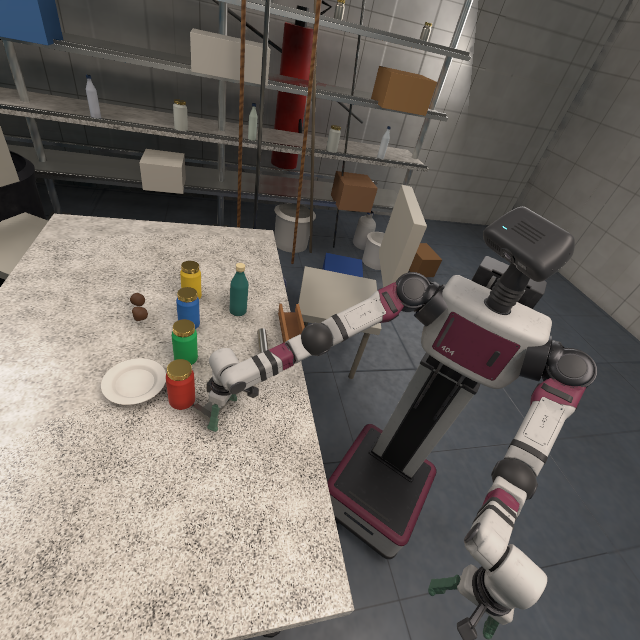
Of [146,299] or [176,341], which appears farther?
[146,299]

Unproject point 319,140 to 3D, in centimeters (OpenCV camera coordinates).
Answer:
(-0.4, -156.0, 312.8)

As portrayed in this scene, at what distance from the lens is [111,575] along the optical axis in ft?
2.468

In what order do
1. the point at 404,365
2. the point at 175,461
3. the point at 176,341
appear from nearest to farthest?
the point at 175,461, the point at 176,341, the point at 404,365

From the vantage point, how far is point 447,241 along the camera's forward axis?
4189mm

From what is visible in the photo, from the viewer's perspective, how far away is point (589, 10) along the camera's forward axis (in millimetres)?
3391

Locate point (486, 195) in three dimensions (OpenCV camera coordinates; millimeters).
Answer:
(2094, -1565, 4525)

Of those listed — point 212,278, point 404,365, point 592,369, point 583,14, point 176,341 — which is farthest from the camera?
point 583,14

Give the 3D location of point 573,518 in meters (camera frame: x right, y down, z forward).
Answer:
(1.321, 1.034, 1.875)

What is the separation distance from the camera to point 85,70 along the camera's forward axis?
2959 mm

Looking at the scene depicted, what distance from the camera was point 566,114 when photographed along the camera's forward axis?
4.061 metres

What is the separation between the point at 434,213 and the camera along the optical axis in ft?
14.926

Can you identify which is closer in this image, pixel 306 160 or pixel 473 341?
pixel 473 341

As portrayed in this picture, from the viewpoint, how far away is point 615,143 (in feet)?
11.669

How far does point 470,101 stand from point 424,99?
1.499 meters

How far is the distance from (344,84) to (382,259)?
2.312 metres

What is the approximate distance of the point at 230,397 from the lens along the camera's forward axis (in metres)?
1.090

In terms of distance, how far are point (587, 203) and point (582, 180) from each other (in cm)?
27.1

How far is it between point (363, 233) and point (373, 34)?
5.066ft

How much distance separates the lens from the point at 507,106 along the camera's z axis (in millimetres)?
3837

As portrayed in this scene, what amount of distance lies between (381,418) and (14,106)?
301.3 cm

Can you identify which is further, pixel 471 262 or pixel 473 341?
pixel 471 262

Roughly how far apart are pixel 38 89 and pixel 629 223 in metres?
5.392
